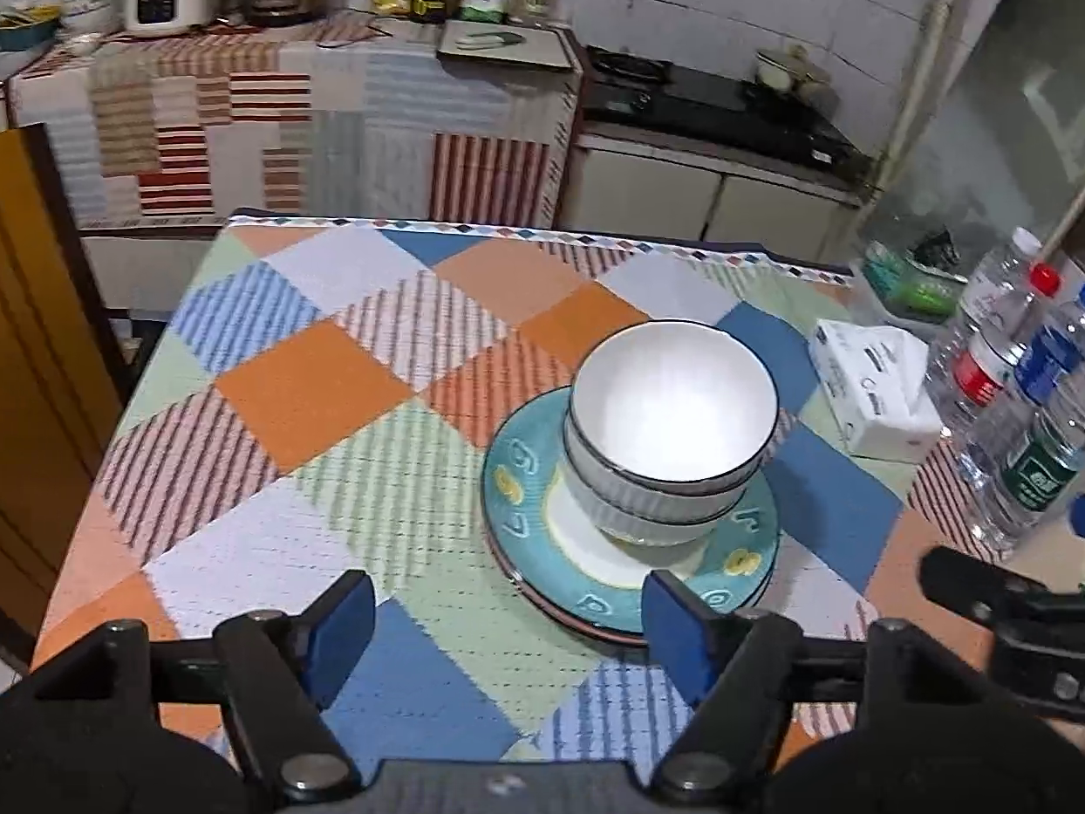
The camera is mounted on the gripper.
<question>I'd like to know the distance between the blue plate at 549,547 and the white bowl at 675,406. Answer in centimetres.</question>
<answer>11.9</answer>
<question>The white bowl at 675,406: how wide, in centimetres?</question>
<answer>11.3</answer>
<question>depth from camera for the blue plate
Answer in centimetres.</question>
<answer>39.9</answer>
